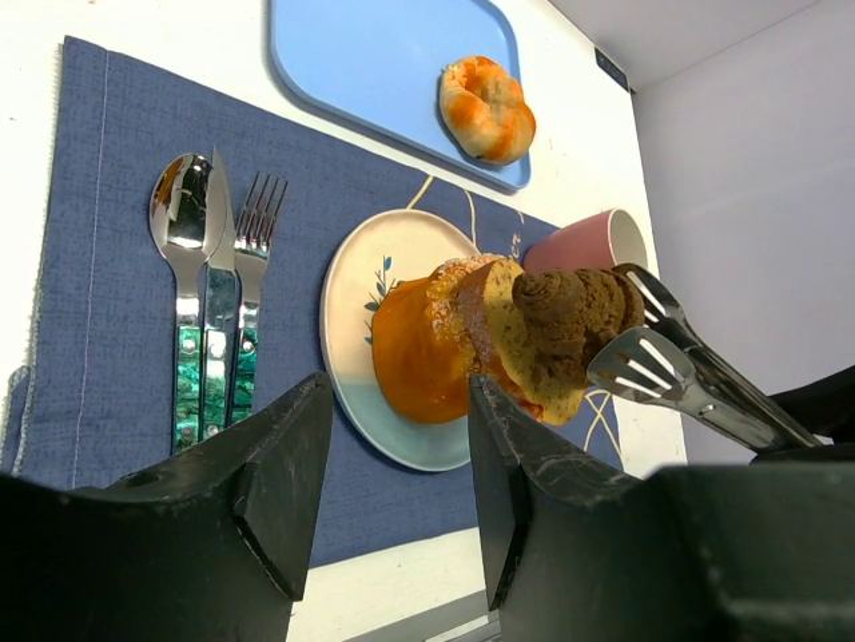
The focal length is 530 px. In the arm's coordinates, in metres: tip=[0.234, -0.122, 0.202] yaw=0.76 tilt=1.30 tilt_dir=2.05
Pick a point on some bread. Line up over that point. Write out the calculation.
Bread: pixel (488, 117)
Spot straight below the gripper: (162, 431)
Error right in the image ≈ 0.233 m
Error up in the image ≈ 0.303 m
Image right, in the arm's axes = (cos(yaw), sin(yaw)) = (cos(0.76), sin(0.76)) = (0.725, 0.689)
Image up, in the arm's axes = (-sin(yaw), cos(yaw)) = (-0.689, 0.725)
Move = error right × image right + error up × image up = 0.233 × (0.725, 0.689) + 0.303 × (-0.689, 0.725) = (-0.040, 0.380) m
Target = tip + move = (0.234, -0.122) + (-0.040, 0.380) = (0.194, 0.258) m
Length of the move = √((-0.040)² + 0.380²) = 0.382 m
Lined up to begin with (within 0.02 m)? 0.382 ≥ 0.02, so no
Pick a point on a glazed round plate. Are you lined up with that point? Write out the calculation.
Glazed round plate: pixel (402, 244)
Spot straight below the gripper: (162, 431)
Error right in the image ≈ 0.160 m
Error up in the image ≈ 0.160 m
Image right, in the arm's axes = (cos(yaw), sin(yaw)) = (cos(0.76), sin(0.76)) = (0.725, 0.689)
Image up, in the arm's axes = (-sin(yaw), cos(yaw)) = (-0.689, 0.725)
Move = error right × image right + error up × image up = 0.160 × (0.725, 0.689) + 0.160 × (-0.689, 0.725) = (0.006, 0.226) m
Target = tip + move = (0.234, -0.122) + (0.006, 0.226) = (0.240, 0.104) m
Length of the move = √(0.006² + 0.226²) = 0.226 m
Lined up (within 0.02 m)? 0.226 ≥ 0.02, so no
